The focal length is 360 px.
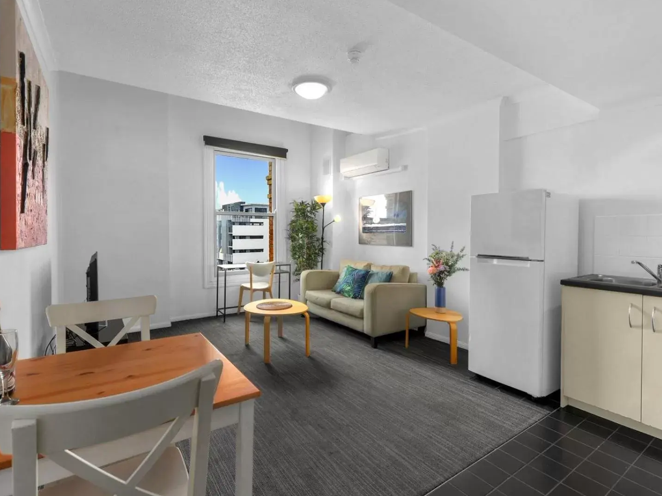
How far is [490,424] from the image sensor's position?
8.14 ft

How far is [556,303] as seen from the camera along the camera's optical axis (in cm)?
287

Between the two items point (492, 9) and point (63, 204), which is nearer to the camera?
point (492, 9)

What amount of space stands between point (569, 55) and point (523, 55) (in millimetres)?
261

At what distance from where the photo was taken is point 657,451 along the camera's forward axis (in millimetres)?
2223

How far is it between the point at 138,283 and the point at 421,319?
356 cm

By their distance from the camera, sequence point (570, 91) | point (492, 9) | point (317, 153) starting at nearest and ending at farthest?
point (492, 9) < point (570, 91) < point (317, 153)

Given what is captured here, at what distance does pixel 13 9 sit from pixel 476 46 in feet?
7.44

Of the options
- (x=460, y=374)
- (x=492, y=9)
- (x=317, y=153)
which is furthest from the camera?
(x=317, y=153)

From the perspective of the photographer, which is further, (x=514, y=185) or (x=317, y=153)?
(x=317, y=153)

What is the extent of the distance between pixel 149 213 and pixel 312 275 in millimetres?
2318

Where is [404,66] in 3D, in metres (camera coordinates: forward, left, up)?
(2.89, -0.59, 1.46)

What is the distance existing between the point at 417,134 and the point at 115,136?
3762mm

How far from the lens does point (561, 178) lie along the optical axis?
11.0 feet

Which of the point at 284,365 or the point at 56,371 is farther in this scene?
the point at 284,365

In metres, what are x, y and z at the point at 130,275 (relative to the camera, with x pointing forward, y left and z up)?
(4.42, 2.50, -0.34)

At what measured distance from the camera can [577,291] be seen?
8.73ft

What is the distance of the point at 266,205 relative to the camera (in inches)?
233

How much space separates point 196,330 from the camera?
4.46 metres

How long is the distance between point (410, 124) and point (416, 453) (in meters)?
3.65

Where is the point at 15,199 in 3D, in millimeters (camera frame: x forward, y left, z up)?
(1374, 1238, 191)

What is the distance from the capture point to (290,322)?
4.97 meters

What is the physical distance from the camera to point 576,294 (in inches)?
105
